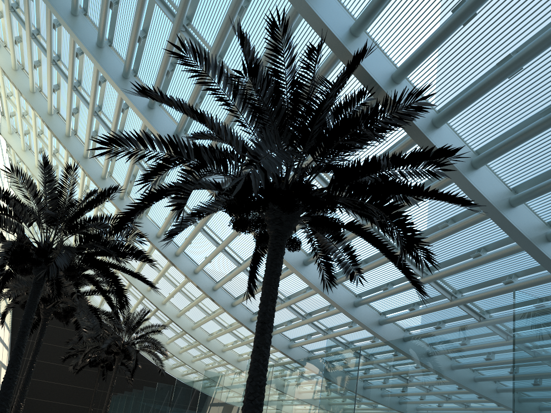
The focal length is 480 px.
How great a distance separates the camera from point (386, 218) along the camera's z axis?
6.30m

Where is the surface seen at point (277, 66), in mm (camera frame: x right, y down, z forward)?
(31, -1819, 6872)

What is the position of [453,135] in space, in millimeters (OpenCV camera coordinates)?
(2937, -1147, 8329)

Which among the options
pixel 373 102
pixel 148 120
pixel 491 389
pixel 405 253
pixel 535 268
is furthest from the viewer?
pixel 148 120

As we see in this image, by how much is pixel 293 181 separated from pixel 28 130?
1935cm

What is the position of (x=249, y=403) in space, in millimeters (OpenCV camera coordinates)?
(-330, 2456, 5767)

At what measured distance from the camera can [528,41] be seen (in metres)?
7.03

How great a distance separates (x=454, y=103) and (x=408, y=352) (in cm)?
426

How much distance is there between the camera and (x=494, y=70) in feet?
24.7

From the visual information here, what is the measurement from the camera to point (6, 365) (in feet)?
93.9

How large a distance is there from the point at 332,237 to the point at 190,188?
3.27m

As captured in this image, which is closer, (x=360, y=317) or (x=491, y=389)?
(x=491, y=389)

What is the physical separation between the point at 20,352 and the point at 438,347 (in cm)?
888

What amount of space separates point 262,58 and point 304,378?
19.3 ft

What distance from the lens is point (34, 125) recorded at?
20.4 meters

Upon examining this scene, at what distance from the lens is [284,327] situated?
17.5 metres

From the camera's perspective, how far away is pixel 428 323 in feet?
43.4

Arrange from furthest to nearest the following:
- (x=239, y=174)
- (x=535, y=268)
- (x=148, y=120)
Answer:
1. (x=148, y=120)
2. (x=535, y=268)
3. (x=239, y=174)

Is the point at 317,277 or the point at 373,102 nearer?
the point at 373,102

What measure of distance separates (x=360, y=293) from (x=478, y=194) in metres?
6.18

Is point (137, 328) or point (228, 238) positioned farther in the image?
point (137, 328)

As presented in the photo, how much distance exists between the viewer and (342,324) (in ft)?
51.7

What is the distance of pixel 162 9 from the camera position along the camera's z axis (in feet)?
35.4
